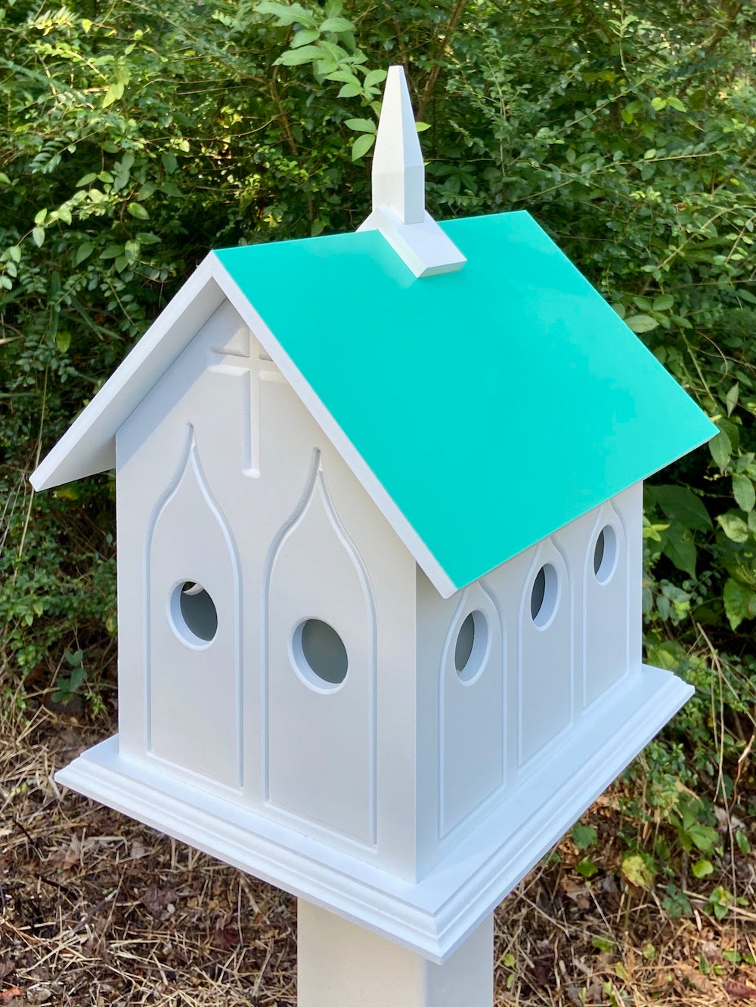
What is the distance between the camera and the chapel birdhouse at [383, 557], in centimeters?
90.8 cm
What is the distance between the camera and the arched window panel at [322, 673], in centimeters?
98.7 cm
What is the distance between the camera and the base molding, in centimeters?
93.5 cm
What is the distance between the camera and point [342, 848], in centimeters?
96.7 cm
What is the distance between the camera and point [571, 443], in centimeters?
102.0 cm
What is the distance between the camera and point [515, 815], in centimeters?
100.2 cm
